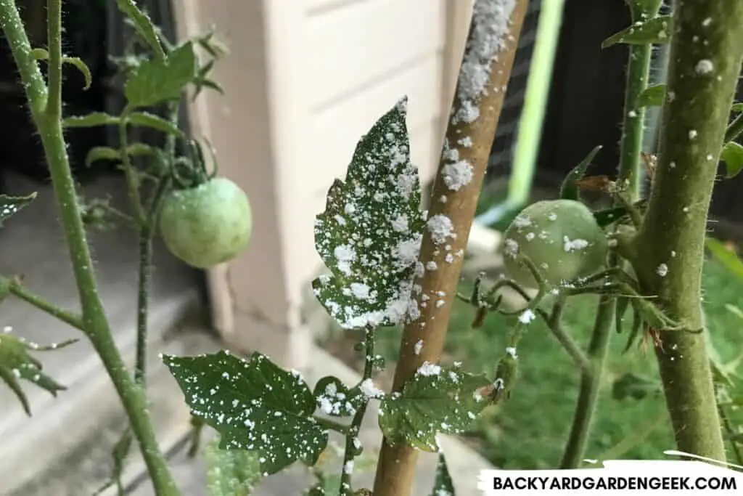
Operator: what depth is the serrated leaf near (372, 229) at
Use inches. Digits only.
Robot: 10.9
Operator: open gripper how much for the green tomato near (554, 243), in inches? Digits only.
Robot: 1.0
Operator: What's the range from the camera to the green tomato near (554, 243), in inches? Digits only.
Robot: 11.4
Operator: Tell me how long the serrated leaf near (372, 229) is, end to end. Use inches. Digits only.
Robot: 2.2
